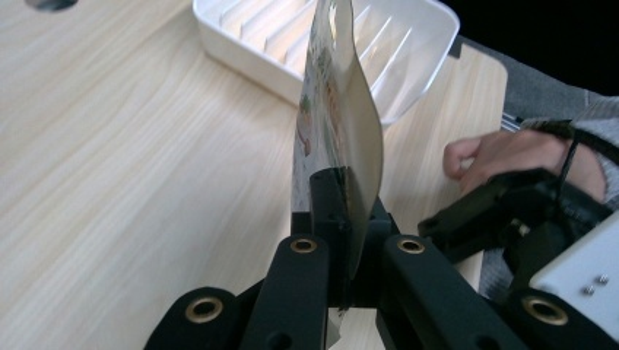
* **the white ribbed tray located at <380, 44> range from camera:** 36.1 centimetres.
